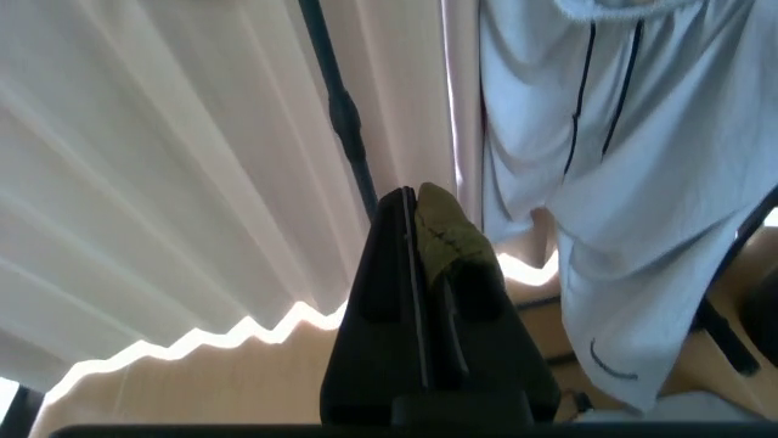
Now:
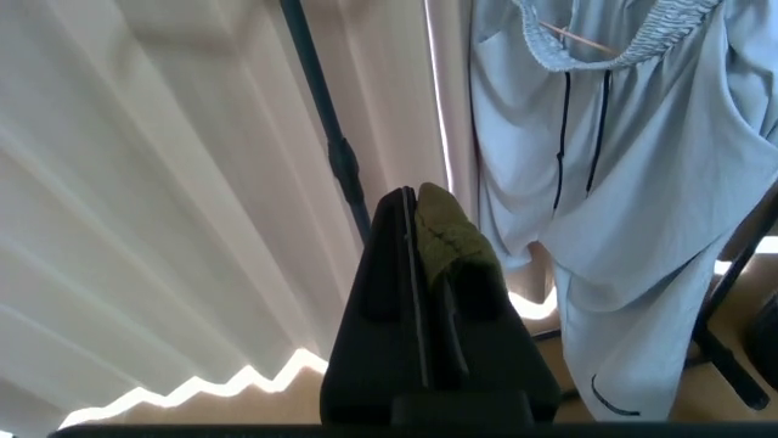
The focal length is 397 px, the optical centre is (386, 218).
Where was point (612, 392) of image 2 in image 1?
[611, 356]
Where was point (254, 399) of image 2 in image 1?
[255, 351]
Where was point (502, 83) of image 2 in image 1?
[518, 34]
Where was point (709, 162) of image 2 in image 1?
[748, 123]
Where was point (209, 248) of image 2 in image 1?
[206, 206]
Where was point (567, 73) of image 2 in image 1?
[592, 23]
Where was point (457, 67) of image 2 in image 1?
[470, 15]
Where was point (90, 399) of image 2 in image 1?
[93, 351]
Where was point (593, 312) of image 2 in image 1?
[598, 279]
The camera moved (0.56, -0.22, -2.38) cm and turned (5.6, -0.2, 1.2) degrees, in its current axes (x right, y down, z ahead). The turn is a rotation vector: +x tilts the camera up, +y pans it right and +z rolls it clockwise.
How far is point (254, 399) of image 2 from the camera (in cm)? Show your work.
Same point in image 1: (255, 351)
Lens distortion: small
Corrected for the turn = (255, 351) rotated by (-5.6, 0.2, -1.2) degrees = (255, 398)
Disparity in x = 255 − 254 = 1 px, too small to triangulate
Depth ≈ 122.0 cm
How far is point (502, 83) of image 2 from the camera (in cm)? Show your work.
Same point in image 1: (518, 34)
Lens distortion: small
Corrected for the turn = (518, 34) rotated by (-5.6, 0.2, -1.2) degrees = (511, 76)
Disparity in x = 511 − 502 = 9 px, too small to triangulate
Depth ≈ 57.6 cm
